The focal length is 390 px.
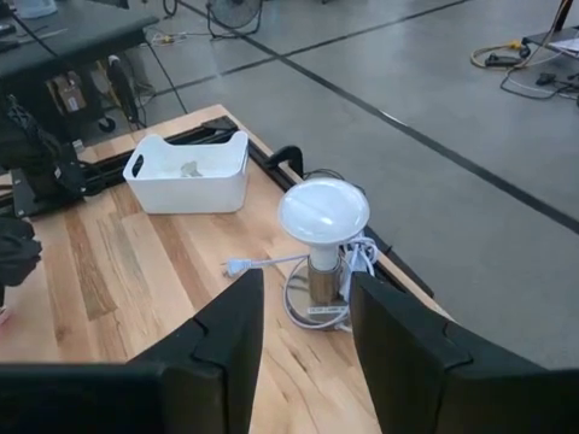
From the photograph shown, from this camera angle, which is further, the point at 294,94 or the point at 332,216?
the point at 294,94

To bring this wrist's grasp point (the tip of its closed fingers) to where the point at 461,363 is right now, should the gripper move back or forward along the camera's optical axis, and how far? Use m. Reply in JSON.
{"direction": "back", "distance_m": 0.049}

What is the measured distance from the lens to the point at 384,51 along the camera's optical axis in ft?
11.29

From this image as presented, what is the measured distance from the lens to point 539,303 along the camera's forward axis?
152.0 centimetres

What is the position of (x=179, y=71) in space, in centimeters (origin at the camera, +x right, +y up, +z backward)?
(-97.1, 127.4, -339.8)

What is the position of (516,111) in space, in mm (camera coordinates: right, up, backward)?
(1451, 676, -2578)

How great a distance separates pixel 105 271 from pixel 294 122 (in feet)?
7.27

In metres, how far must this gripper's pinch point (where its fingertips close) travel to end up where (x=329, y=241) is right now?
0.28

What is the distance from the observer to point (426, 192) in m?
2.04

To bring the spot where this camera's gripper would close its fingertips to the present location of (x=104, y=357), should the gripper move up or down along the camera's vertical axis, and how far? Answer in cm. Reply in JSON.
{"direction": "down", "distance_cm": 15.6}

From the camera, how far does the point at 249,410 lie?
0.08 m

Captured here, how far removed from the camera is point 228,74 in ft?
10.79

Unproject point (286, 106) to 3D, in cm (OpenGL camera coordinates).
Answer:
(-2.6, 78.9, -282.0)

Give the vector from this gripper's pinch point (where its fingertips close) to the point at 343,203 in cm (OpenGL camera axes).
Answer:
(5.0, 3.4, -30.5)

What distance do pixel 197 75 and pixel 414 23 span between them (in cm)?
219.2

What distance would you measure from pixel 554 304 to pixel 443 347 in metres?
1.77

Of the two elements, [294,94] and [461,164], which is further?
[294,94]

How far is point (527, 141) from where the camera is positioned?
2.32m

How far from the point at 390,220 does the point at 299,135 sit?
3.005ft

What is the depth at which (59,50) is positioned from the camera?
3.069 feet

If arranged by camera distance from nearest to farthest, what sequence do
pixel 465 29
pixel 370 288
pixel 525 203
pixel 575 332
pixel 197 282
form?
pixel 370 288
pixel 197 282
pixel 575 332
pixel 525 203
pixel 465 29

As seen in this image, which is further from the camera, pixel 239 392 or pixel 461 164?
pixel 461 164

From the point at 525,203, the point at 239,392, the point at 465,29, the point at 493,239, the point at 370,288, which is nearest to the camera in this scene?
the point at 239,392

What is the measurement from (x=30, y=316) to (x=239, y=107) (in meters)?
2.51

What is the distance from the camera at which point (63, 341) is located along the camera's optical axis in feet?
1.62

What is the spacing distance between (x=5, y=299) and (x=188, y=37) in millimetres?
4085

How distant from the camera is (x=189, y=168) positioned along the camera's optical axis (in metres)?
0.71
